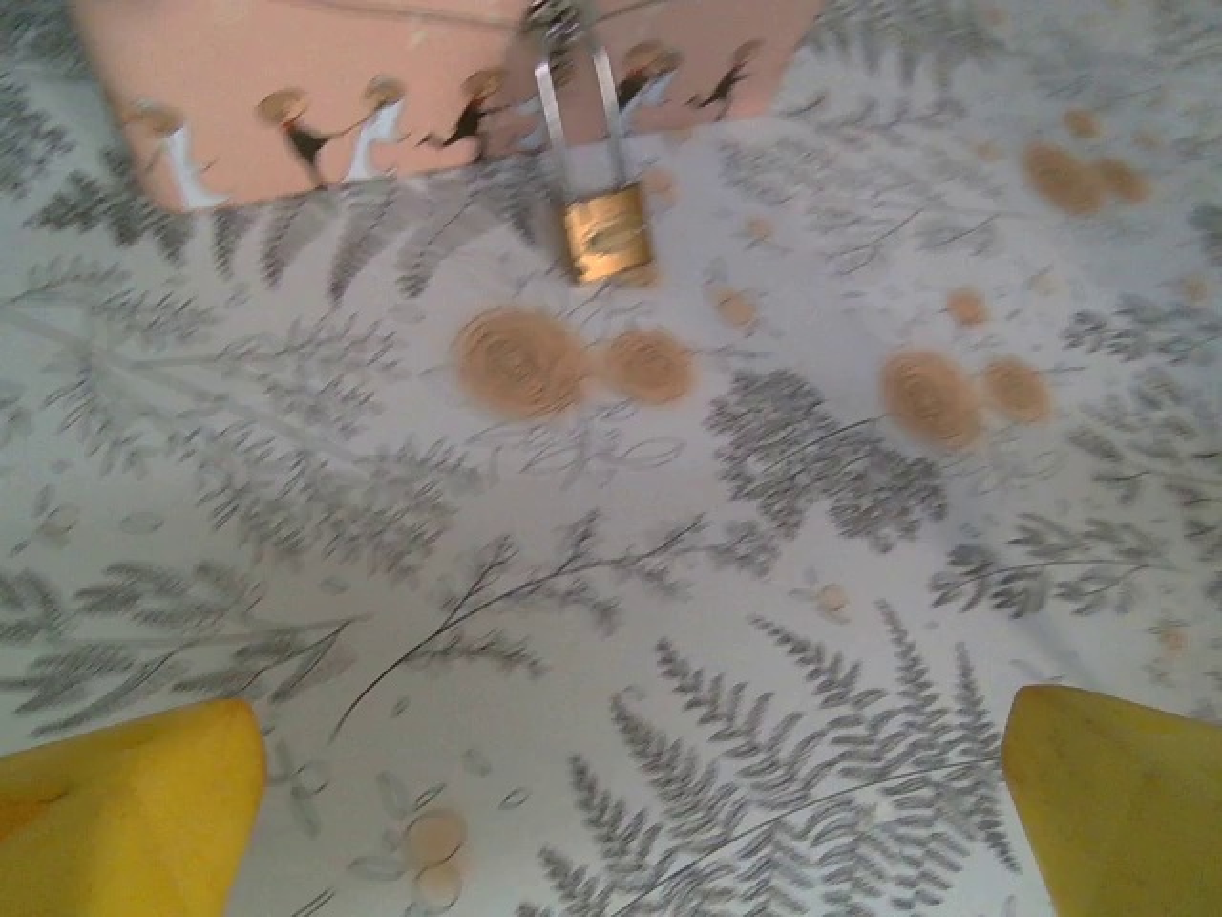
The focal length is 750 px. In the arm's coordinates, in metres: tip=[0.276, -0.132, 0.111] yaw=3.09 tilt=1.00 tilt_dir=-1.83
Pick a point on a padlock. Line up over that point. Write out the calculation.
Padlock: pixel (606, 230)
Where the gripper would land: (511, 800)
Gap right in the image ≈ 0.016 m
Gap up in the image ≈ 0.161 m
Image right, in the arm's axes = (cos(yaw), sin(yaw)) = (cos(3.09), sin(3.09)) = (-0.999, 0.052)
Image up, in the arm's axes = (-sin(yaw), cos(yaw)) = (-0.052, -0.999)
Move = gap right × image right + gap up × image up = 0.016 × (-0.999, 0.052) + 0.161 × (-0.052, -0.999) = (-0.024, -0.160) m
New position = tip + move = (0.276, -0.132) + (-0.024, -0.160) = (0.252, -0.292) m
Distance to move = √((-0.024)² + (-0.160)²) = 0.162 m
Lined up to begin with (within 0.02 m)? 0.162 ≥ 0.02, so no
